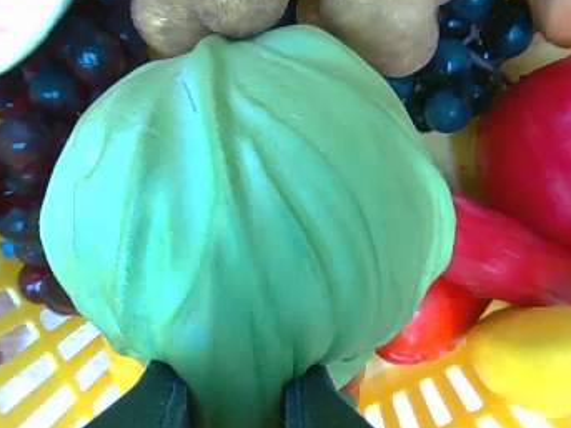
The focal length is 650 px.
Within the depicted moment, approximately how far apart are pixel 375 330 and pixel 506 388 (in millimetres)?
121

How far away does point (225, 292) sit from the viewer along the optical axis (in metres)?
0.107

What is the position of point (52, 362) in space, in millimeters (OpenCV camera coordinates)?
(-93, 59, 253)

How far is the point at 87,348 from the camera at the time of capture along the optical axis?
0.269m

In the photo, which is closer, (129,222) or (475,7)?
(129,222)

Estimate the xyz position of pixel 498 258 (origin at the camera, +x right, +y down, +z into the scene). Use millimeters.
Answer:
(73, 16, 224)

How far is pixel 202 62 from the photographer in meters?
0.121

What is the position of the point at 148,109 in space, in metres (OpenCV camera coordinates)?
(-0.024, -0.019, 0.117)

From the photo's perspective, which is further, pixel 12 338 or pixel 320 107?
pixel 12 338

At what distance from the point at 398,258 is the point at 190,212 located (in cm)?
4.1

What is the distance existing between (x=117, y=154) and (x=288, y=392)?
5.1 cm

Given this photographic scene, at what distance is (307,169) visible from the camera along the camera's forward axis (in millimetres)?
112

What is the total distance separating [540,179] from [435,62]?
0.063 metres

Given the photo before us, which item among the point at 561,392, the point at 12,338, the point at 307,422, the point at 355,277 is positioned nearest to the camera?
the point at 307,422

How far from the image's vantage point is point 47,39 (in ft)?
0.705

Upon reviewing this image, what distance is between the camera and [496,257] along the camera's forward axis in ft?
0.733

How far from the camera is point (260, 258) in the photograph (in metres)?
0.108

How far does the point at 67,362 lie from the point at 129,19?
0.437ft

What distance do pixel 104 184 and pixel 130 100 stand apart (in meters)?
0.017

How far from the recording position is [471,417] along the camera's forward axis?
24.3cm

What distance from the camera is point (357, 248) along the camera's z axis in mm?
115

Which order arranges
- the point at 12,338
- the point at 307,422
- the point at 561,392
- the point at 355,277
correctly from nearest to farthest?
the point at 307,422
the point at 355,277
the point at 561,392
the point at 12,338

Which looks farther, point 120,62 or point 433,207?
point 120,62
